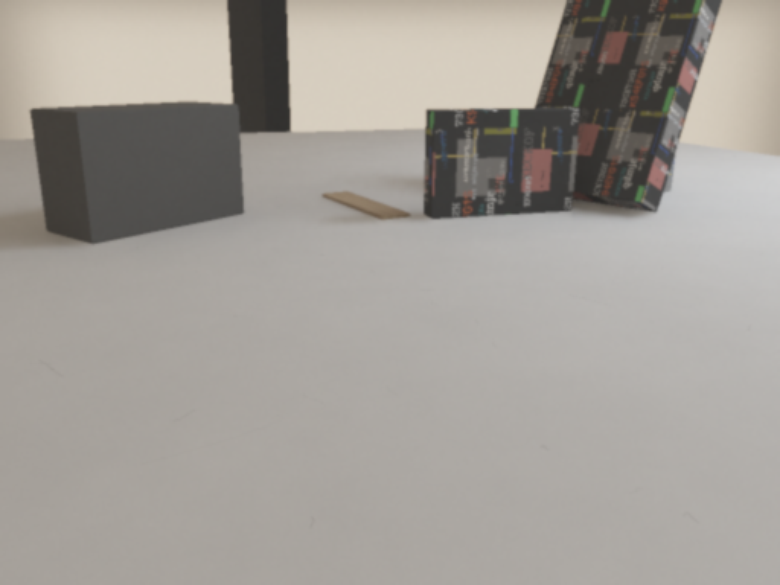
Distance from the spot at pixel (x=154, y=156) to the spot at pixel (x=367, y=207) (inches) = 6.8
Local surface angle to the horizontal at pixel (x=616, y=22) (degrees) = 67
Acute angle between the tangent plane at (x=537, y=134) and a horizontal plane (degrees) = 90
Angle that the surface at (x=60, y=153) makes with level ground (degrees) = 90
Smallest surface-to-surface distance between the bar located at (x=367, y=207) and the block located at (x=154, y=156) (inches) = 3.4
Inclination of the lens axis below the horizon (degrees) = 18
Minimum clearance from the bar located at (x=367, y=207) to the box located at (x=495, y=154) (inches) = 0.5
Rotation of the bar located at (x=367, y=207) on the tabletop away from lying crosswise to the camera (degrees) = 61
